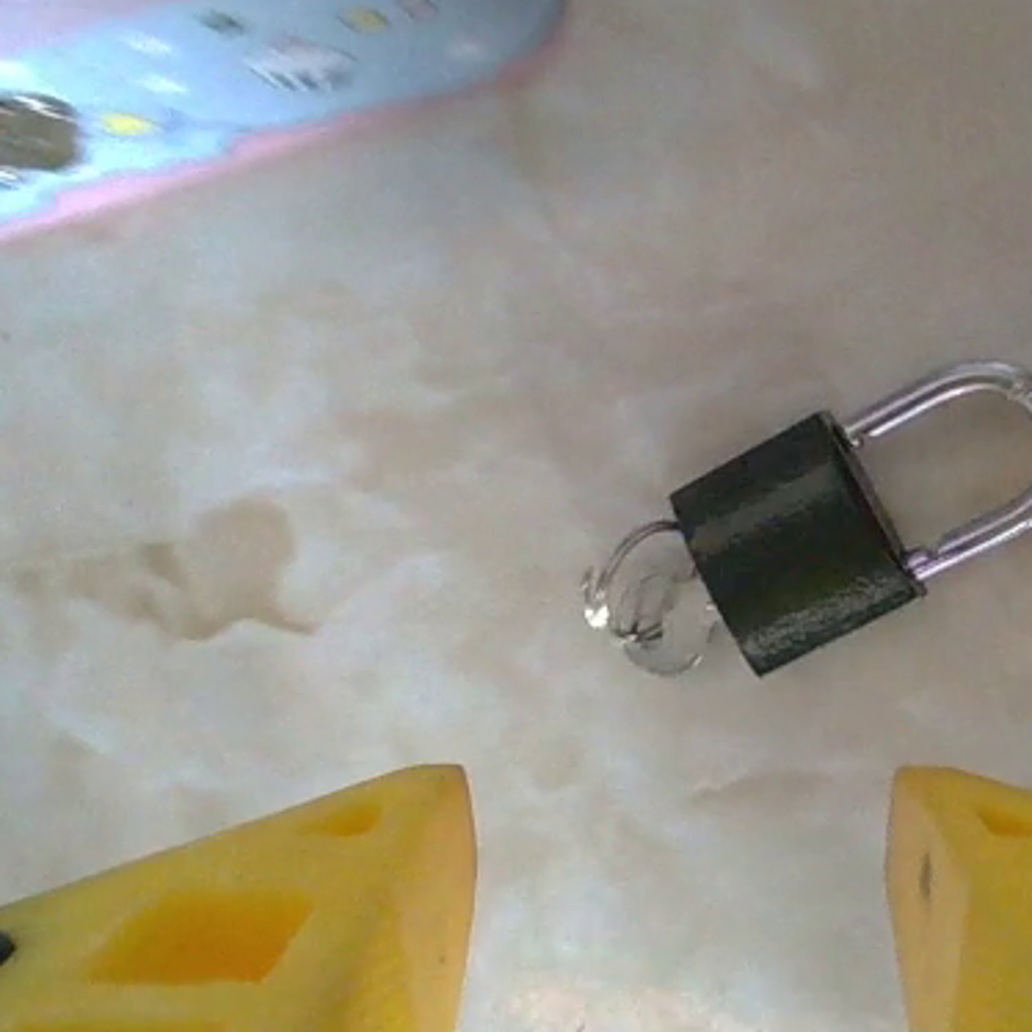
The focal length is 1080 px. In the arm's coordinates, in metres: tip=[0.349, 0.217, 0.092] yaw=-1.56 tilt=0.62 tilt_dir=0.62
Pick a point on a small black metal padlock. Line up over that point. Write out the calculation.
Small black metal padlock: pixel (798, 553)
Going straight down, the gripper lands at: (885, 644)
Offset right in the picture ≈ -0.010 m
Offset up in the picture ≈ 0.016 m
Picture right, in the arm's axes = (cos(yaw), sin(yaw)) = (cos(-1.56), sin(-1.56)) = (0.011, -1.000)
Picture up, in the arm's axes = (-sin(yaw), cos(yaw)) = (1.000, 0.011)
Move = offset right · picture right + offset up · picture up = -0.010 · (0.011, -1.000) + 0.016 · (1.000, 0.011) = (0.016, 0.010) m
Goal = tip + move = (0.349, 0.217) + (0.016, 0.010) = (0.365, 0.227) m
Distance to move = √(0.016² + 0.010²) = 0.019 m
Lined up before the move (within 0.02 m)? 0.019 < 0.02, so yes
